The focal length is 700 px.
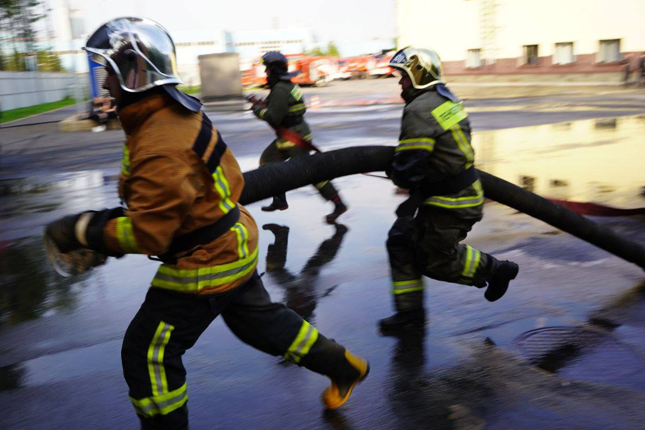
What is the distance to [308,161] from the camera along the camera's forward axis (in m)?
4.25

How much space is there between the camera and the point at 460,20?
117ft

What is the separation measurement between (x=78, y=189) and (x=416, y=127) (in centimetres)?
718

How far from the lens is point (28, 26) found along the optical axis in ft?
117

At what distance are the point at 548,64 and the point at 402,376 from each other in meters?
30.5

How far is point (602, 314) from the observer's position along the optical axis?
4322mm

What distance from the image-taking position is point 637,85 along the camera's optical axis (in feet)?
83.0

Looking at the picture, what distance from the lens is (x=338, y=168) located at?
430cm

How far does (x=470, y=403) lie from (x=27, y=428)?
6.88 feet

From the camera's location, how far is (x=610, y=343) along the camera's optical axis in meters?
3.92

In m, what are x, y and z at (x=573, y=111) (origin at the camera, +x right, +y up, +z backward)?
(6.31, 2.61, -17.65)

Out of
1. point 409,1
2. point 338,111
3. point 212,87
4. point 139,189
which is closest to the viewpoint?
point 139,189

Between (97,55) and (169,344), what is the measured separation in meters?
1.12

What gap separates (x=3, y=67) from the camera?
34231mm

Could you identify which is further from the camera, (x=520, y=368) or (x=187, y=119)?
(x=520, y=368)

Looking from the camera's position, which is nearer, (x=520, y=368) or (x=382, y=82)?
(x=520, y=368)

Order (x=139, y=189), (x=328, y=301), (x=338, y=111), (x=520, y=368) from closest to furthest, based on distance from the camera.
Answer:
(x=139, y=189) < (x=520, y=368) < (x=328, y=301) < (x=338, y=111)

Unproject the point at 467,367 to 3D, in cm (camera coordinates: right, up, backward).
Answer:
(77, -81, -373)

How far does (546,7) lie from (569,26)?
153 centimetres

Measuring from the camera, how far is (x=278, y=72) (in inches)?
283

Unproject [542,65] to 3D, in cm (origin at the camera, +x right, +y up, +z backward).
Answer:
(1000, 678, -3191)

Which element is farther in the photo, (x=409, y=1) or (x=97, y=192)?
(x=409, y=1)

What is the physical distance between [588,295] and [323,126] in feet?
39.8
